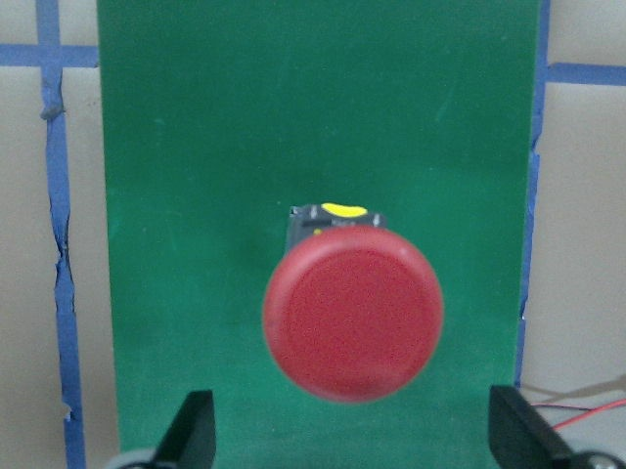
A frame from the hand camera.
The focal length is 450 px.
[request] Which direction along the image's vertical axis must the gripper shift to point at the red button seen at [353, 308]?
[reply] up
